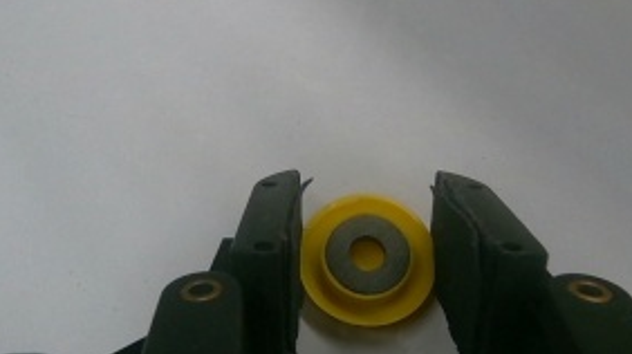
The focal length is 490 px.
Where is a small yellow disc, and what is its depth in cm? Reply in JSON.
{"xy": [379, 308], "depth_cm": 9.0}
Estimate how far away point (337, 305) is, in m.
0.090
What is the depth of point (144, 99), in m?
0.129
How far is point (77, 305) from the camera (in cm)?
10.3
